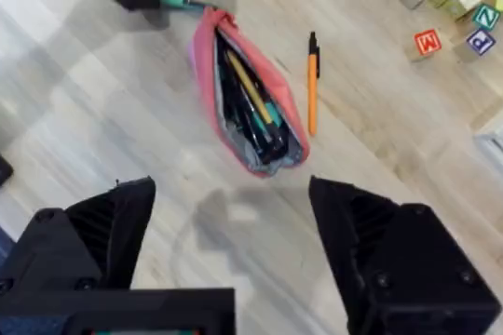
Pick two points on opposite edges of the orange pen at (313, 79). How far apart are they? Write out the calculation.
Actual size: about 14.6 cm
Endpoints: (313, 31), (313, 135)
Apparent size = 135 - 31 = 104 px
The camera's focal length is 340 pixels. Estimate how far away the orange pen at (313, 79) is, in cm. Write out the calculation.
Depth = focal length * actual size / apparent size = 340 * 14.6 / 104 = 47.7 cm
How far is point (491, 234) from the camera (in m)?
0.468
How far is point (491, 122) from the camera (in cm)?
46.4
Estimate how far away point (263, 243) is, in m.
0.475
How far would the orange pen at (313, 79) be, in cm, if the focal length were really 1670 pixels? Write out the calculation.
Depth = focal length * actual size / apparent size = 1670 * 14.6 / 104 = 234.4 cm
